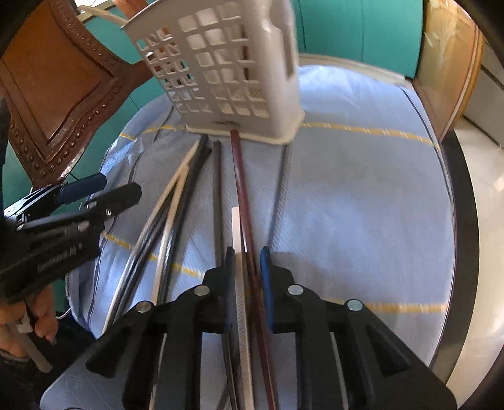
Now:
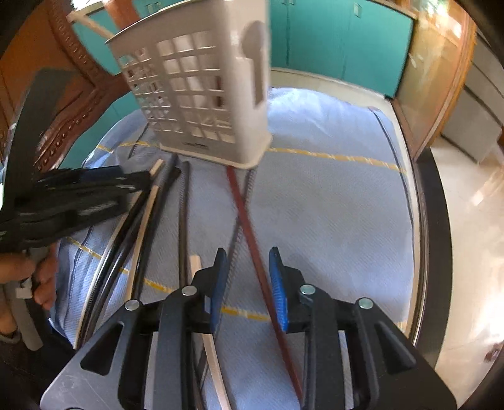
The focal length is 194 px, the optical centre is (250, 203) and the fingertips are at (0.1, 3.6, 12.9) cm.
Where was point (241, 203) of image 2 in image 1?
[278, 181]
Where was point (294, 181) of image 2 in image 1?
[331, 156]
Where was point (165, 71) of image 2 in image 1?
[190, 47]
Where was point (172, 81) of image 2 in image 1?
[197, 57]
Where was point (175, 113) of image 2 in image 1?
[202, 91]
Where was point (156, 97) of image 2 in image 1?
[181, 76]
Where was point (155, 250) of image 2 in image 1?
[186, 235]
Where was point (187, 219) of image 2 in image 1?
[222, 199]
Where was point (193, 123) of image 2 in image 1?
[222, 99]
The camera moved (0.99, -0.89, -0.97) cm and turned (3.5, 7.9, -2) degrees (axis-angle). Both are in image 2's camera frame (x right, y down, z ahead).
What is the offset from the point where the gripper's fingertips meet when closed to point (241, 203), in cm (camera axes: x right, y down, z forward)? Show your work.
Same point in image 1: (278, 181)
Lens distortion: small
Without the rotation = (278, 181) rotated by (-3.5, -7.9, 2) degrees = (252, 194)
Shift in x = 252 - 241 = 11 px
Pixels from centre = 252 - 250 = 2 px
Depth = (focal length * move right - pixels from centre * move ahead) / shift = (194 * 0.99 - 2 * (-0.97)) / 11 = (192.06 - (-1.94)) / 11 = 194 / 11 = 17.6 cm
Right of the camera = (x - centre x) * depth / focal length = (241 - 250) * 17.6 / 194 = -0.8 cm
Down from the camera = (y - centre y) * depth / focal length = (203 - 203) * 17.6 / 194 = 0.0 cm
From the fingertips = (right, down, depth) - fingertips = (-0.8, 0.0, 17.6) - (0.1, 3.6, 12.9) = (-0.9, -3.6, 4.7) cm
Between the fingers? no
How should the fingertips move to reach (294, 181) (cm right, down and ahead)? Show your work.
Same point in image 1: (331, 156)
Lens distortion: small
Without the rotation = (331, 156) rotated by (-3.5, -7.9, 2) degrees = (302, 172)
Shift in y = 172 - 181 = -9 px, too small to triangulate
Estimated depth ~ 17.2 cm
Right of the camera = (x - centre x) * depth / focal length = (294 - 250) * 17.2 / 194 = 3.9 cm
Down from the camera = (y - centre y) * depth / focal length = (181 - 203) * 17.2 / 194 = -2.0 cm
From the fingertips = (right, down, depth) - fingertips = (3.9, -2.0, 17.2) - (0.1, 3.6, 12.9) = (3.8, -5.6, 4.3) cm
Between the fingers? no
